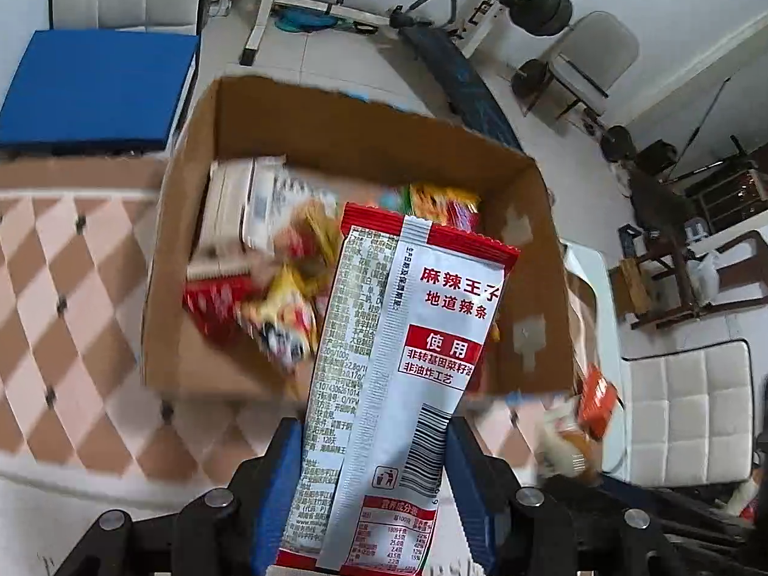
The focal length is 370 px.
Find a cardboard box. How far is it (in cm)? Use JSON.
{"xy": [223, 121], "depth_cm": 28.6}
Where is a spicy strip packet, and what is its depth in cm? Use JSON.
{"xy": [400, 377], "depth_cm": 11.9}
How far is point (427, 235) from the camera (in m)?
0.113
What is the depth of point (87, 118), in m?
0.484
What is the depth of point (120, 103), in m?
0.514
